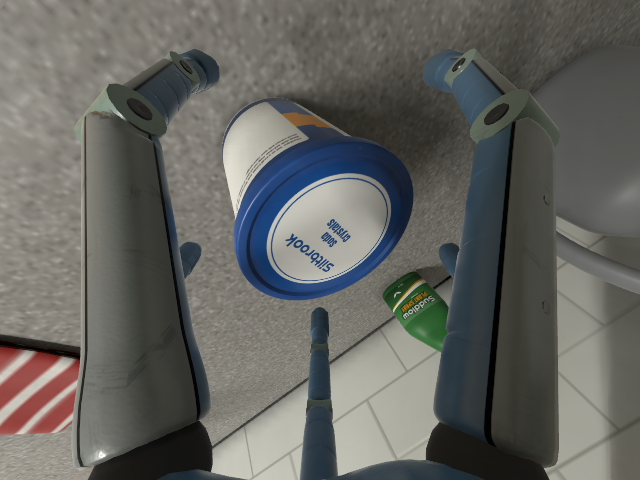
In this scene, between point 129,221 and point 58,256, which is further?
point 58,256

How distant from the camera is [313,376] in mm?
164

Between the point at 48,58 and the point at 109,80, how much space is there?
2.8 cm

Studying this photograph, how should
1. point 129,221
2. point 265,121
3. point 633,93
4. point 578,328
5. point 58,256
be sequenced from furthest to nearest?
point 578,328, point 633,93, point 58,256, point 265,121, point 129,221

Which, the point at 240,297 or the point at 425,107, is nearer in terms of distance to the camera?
the point at 425,107

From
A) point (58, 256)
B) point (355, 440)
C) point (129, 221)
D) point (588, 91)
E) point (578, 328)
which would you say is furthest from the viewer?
point (355, 440)

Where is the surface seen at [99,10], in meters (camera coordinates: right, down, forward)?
(-0.125, -0.130, 0.149)

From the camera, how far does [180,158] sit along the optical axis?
21.3 cm

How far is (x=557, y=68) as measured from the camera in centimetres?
31.3

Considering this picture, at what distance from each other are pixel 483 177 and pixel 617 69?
39.4 cm

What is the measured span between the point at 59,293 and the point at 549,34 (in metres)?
0.556

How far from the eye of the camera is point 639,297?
40.8 centimetres

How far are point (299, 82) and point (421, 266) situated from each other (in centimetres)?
38.5

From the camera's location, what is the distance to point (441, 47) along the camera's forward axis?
0.241 m

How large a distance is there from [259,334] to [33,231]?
29.2 centimetres

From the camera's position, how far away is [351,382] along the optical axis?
55.4cm

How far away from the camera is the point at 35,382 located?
0.942 feet

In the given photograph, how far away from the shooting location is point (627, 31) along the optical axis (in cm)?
32.1

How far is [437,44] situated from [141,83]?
0.265 metres

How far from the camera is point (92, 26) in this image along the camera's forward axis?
0.497 feet

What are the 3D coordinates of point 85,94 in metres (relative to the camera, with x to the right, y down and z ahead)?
(-0.150, -0.093, 0.168)

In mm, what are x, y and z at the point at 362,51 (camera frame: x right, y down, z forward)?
(35, -156, 217)

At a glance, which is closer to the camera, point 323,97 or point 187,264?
point 187,264
